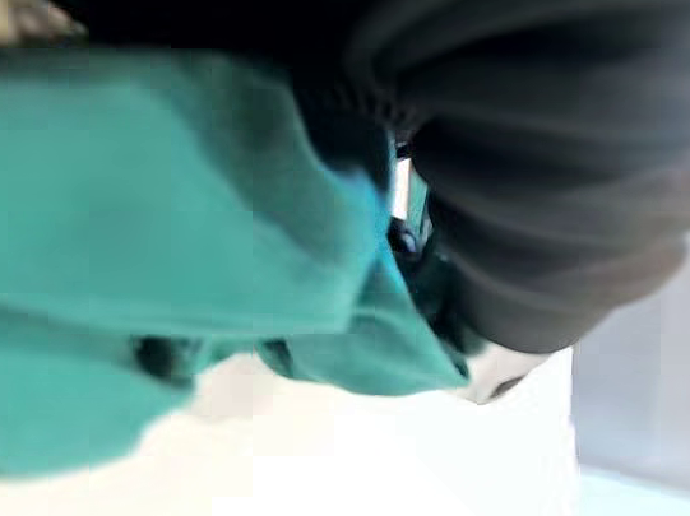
The z-distance from the camera to the surface at 17,105 is 0.099 metres.
From the viewpoint of this photo, the surface at 680,89 is 0.101 metres away.
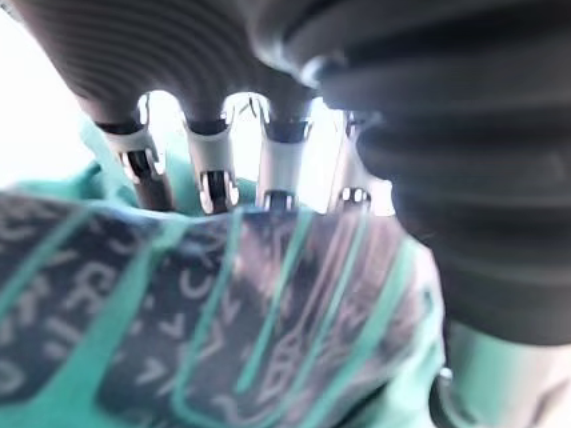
The z-distance from the camera to the surface at 272,76 is 0.094 metres.
From the viewpoint of this photo, the surface at 375,147 is 0.071 metres away.
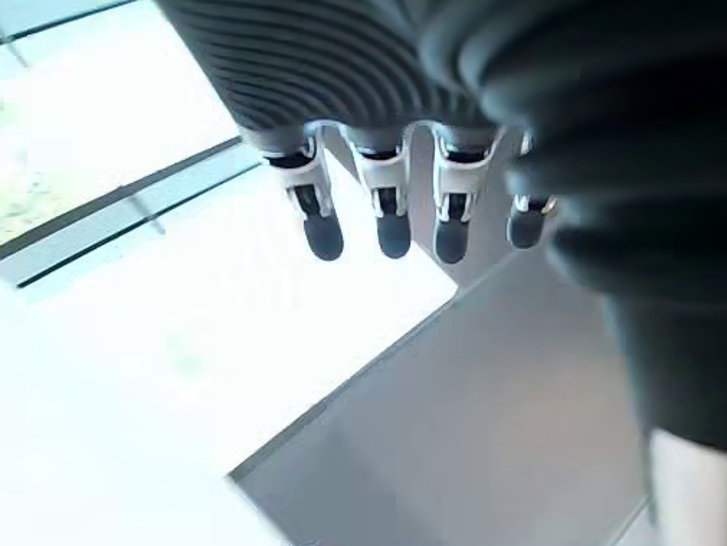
The z-distance from the camera to the surface at 445,52 is 0.065 metres.
From the viewpoint of this photo, the surface at 719,522 is 0.068 metres away.
